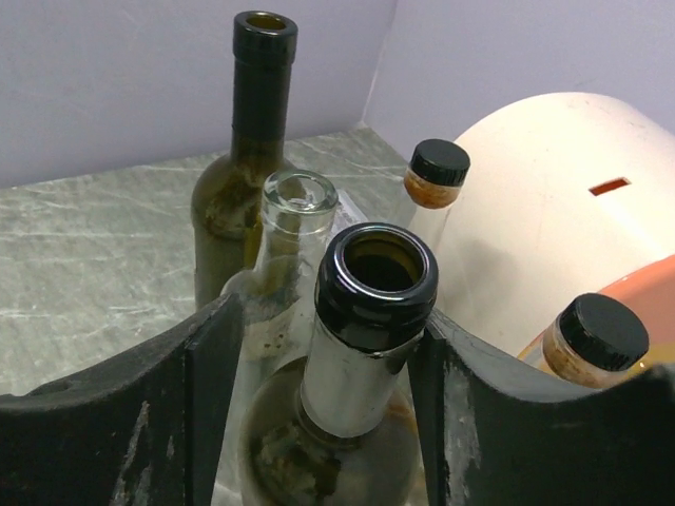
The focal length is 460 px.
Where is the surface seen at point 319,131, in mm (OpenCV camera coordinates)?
(-31, -201, 756)

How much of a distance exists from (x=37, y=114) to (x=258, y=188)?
0.40 meters

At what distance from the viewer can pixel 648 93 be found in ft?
1.39

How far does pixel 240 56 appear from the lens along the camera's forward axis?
209 millimetres

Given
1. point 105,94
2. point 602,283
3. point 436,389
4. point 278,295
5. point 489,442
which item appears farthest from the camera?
point 105,94

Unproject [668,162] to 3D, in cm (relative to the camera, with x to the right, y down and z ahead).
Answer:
(20.0, -5.5, 27.3)

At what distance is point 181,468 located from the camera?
9.6cm

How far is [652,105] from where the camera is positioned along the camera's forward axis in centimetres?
42.5

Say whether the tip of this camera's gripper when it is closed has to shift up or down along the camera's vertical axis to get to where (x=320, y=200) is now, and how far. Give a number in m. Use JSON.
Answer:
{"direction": "up", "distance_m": 0.038}

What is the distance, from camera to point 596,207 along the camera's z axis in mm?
253

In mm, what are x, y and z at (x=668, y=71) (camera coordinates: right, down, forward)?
(300, -165, 408)

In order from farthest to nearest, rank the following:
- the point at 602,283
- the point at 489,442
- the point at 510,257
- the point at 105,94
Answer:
1. the point at 105,94
2. the point at 510,257
3. the point at 602,283
4. the point at 489,442

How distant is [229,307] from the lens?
137 millimetres

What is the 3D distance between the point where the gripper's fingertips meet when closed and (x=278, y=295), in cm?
6.1

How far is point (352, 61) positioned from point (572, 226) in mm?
536

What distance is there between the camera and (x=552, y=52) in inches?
19.42

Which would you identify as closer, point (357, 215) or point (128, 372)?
point (128, 372)

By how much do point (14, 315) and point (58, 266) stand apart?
0.208 feet

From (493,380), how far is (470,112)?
0.58 meters

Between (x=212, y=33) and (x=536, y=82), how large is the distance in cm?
38.6

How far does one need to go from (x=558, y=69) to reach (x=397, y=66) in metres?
0.27

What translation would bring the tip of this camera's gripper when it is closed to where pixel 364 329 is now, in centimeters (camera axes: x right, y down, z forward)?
(1.1, 0.0, -4.3)

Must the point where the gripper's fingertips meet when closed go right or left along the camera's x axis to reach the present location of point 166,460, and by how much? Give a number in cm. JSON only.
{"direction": "left", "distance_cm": 2.8}

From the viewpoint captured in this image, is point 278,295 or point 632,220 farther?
point 632,220

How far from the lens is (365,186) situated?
638 millimetres

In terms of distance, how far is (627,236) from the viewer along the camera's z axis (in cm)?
23.5

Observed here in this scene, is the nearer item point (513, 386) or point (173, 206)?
point (513, 386)
